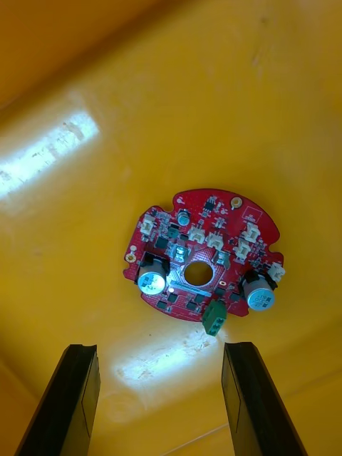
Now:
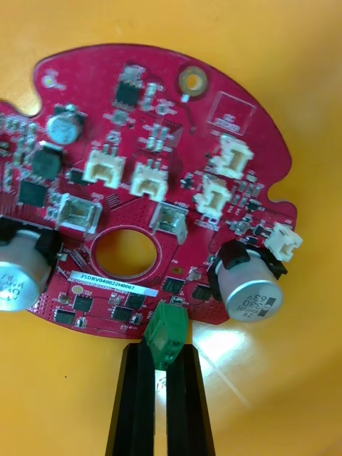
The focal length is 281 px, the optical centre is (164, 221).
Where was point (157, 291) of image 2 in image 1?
[211, 294]
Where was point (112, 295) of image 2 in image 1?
[188, 294]
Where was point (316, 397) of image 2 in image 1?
[284, 365]
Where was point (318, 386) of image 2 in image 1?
[286, 358]
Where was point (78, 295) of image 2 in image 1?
[170, 293]
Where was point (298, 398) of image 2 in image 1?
[274, 364]
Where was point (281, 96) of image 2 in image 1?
[289, 207]
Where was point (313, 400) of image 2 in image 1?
[282, 366]
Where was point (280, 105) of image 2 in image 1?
[288, 211]
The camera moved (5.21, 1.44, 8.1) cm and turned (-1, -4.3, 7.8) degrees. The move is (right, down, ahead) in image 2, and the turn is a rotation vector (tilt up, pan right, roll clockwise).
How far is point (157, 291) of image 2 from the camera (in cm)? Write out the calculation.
Match in image 1: (211, 294)
Lens distortion: small
With the camera's turn undone = (211, 294) rotated by (1, 4.3, -7.8) degrees = (242, 281)
Shift in x = 242 - 157 = 85 px
Pixels from centre = 242 - 164 = 78 px
Depth = (focal length * move right - pixels from centre * move ahead) / shift = (281 * 5.21 - 78 * 8.1) / 85 = (1464.01 - 631.8) / 85 = 832.21 / 85 = 9.8 cm
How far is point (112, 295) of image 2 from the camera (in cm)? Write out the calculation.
Match in image 1: (188, 294)
Lens distortion: small
With the camera's turn undone = (188, 294) rotated by (1, 4.3, -7.8) degrees = (219, 284)
Shift in x = 219 - 112 = 107 px
Pixels from centre = 219 - 164 = 55 px
Depth = (focal length * move right - pixels from centre * move ahead) / shift = (281 * 5.21 - 55 * 8.1) / 107 = (1464.01 - 445.5) / 107 = 1018.51 / 107 = 9.5 cm
